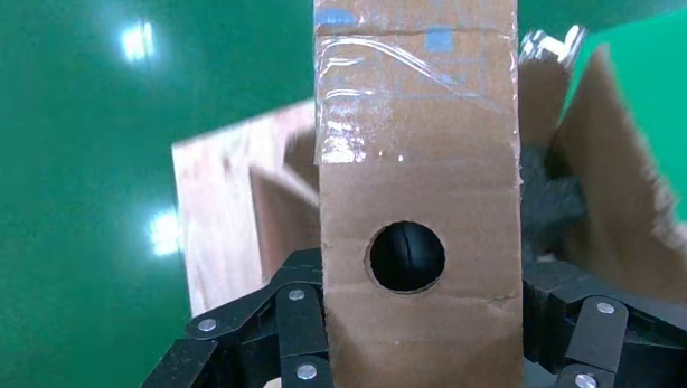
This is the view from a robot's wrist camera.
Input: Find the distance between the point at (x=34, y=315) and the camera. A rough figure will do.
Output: 66 cm
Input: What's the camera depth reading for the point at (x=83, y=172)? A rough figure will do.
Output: 68 cm
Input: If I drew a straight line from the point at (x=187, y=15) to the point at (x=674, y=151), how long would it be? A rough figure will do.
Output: 63 cm
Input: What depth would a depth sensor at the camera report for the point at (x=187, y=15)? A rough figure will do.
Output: 70 cm
